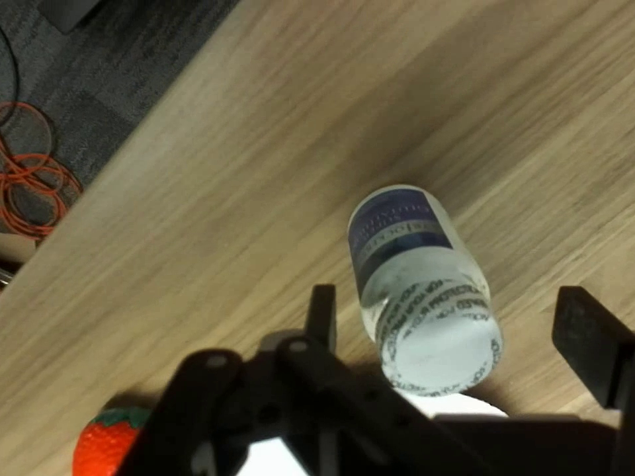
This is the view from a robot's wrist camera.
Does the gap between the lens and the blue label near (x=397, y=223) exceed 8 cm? Yes
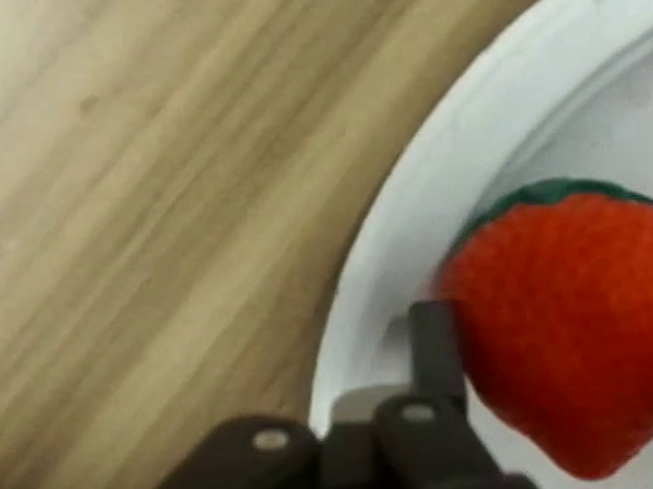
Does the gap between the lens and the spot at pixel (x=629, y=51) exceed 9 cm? Yes
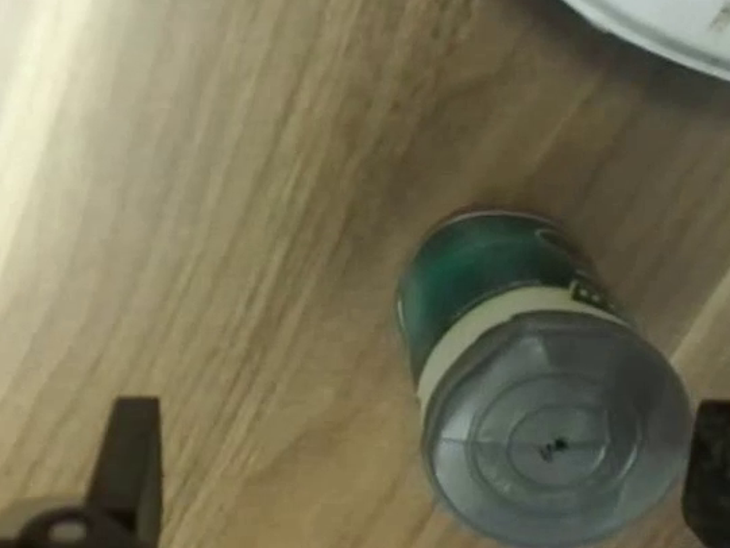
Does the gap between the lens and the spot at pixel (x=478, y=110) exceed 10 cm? Yes
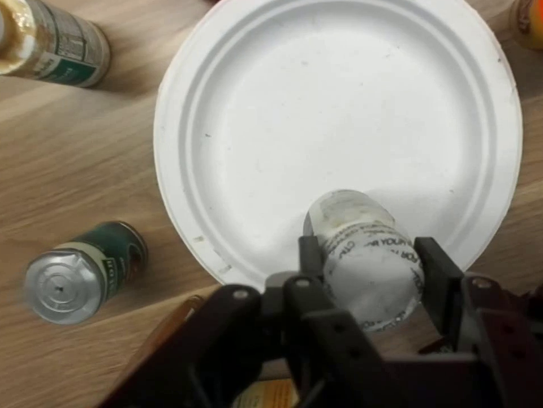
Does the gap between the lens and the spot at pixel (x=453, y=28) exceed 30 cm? No
